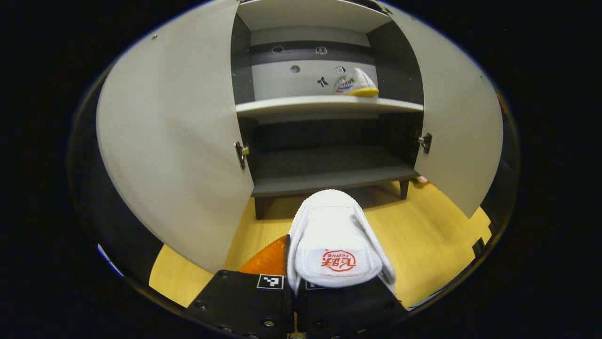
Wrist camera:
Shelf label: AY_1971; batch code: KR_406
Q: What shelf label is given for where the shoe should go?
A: AY_1971
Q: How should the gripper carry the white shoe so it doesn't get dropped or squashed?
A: Hold the heel firmly but gently
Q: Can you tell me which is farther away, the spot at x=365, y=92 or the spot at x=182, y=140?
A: spot at x=365, y=92
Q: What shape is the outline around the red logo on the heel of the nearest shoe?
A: Roughly oval
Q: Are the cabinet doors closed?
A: No, both doors are standing open.
